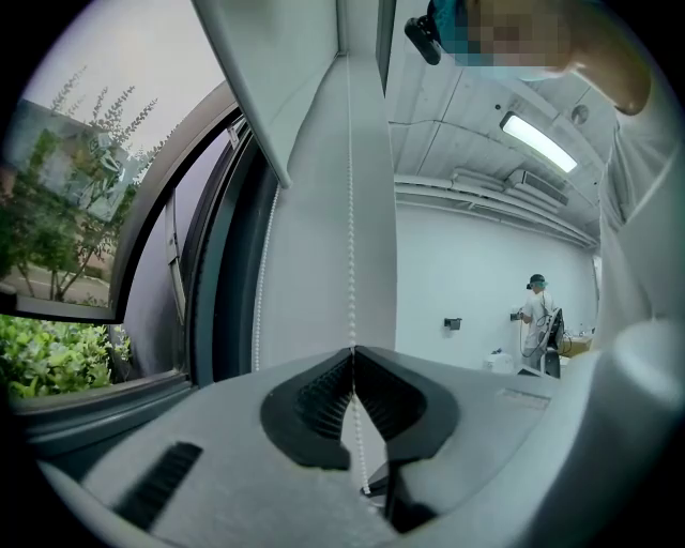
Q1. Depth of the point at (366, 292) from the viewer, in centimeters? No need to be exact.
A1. about 24 cm

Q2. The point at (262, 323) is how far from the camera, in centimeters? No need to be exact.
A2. about 24 cm

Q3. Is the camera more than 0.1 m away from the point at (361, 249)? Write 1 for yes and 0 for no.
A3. 1

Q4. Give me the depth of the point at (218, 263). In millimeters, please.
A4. about 202 mm

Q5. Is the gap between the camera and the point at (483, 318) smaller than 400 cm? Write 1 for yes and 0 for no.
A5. 1

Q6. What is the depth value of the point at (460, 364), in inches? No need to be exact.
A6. about 59 in

